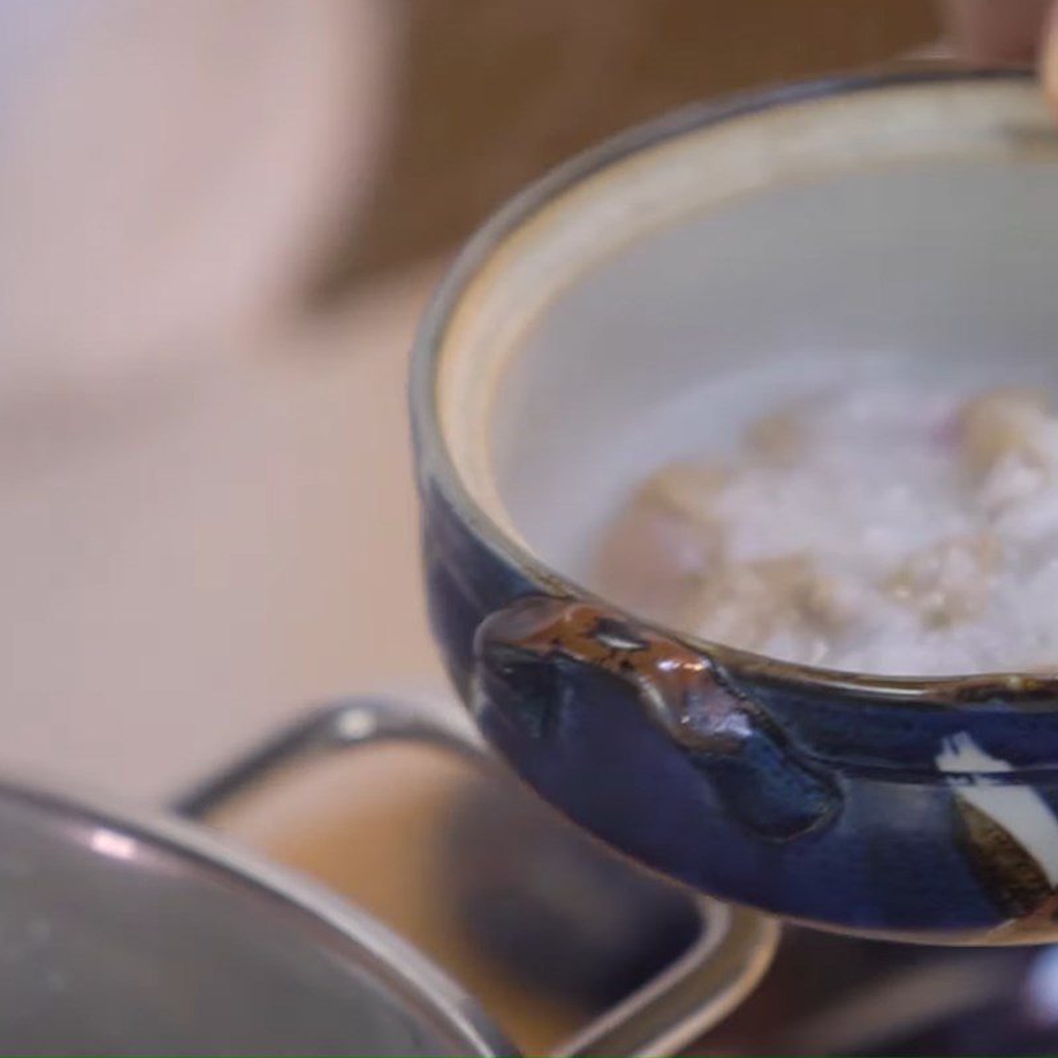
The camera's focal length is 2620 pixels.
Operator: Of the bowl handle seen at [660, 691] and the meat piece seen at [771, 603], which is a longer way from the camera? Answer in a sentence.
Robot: Measured from the camera, the farther of the bowl handle seen at [660, 691] and the meat piece seen at [771, 603] is the meat piece.
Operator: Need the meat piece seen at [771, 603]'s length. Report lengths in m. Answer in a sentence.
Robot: Judging from the image, the meat piece seen at [771, 603] is about 0.033 m long.
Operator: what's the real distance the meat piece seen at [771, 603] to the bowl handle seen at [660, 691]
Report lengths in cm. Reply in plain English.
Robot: Straight-line distance, the meat piece seen at [771, 603] to the bowl handle seen at [660, 691]: 7.7 cm.
